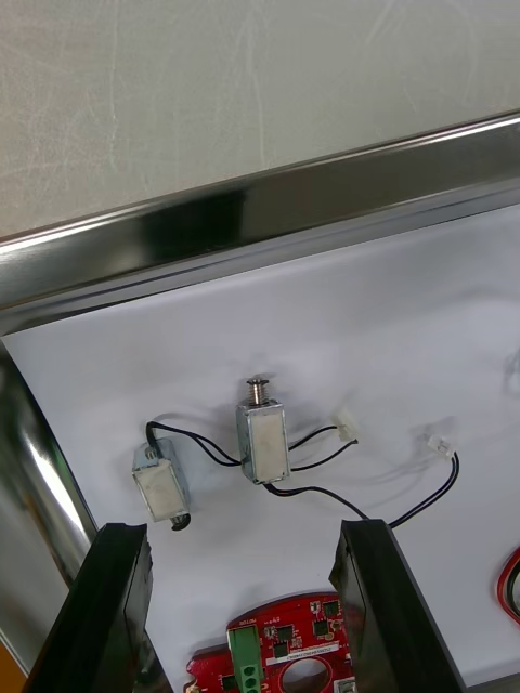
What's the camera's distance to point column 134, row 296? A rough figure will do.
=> 11 centimeters
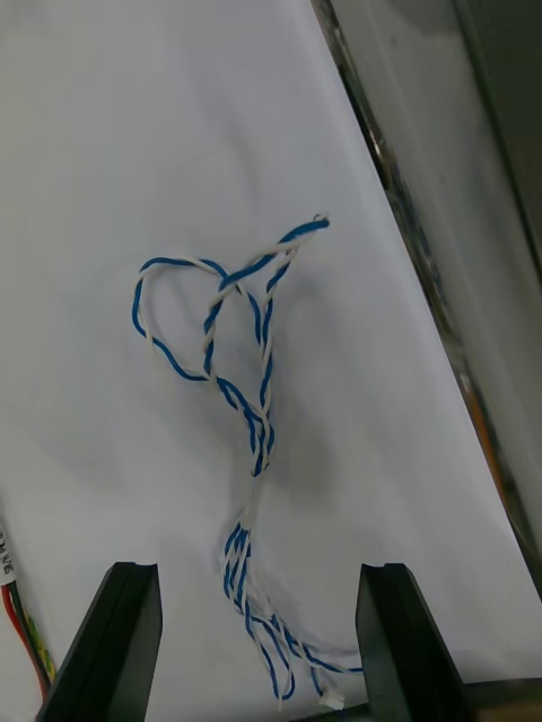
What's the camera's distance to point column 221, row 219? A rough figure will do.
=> 10 centimeters
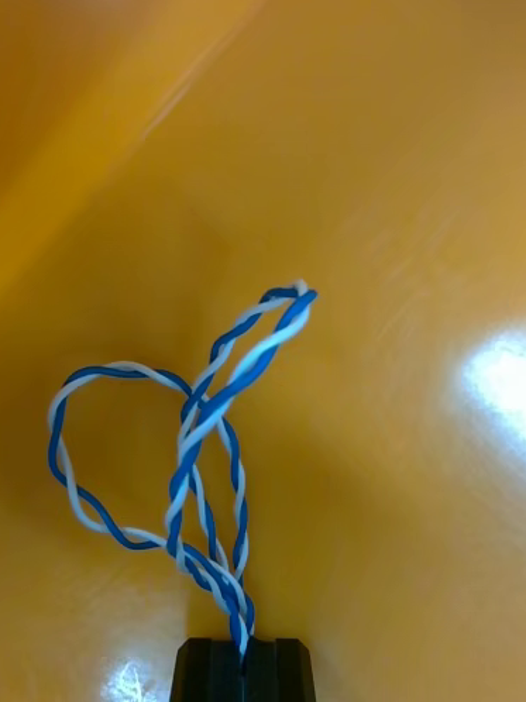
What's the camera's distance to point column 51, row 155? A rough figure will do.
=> 8 centimeters
